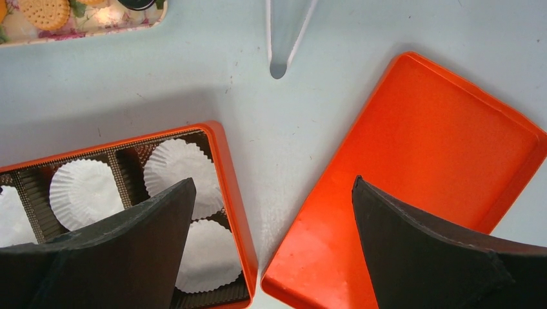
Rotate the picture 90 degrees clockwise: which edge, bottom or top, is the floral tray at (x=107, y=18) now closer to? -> Top
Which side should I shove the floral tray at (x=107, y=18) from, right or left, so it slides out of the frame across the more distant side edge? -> Left
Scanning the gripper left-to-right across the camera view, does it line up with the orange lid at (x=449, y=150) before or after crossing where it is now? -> After
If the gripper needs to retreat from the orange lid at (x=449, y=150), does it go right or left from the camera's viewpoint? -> Left
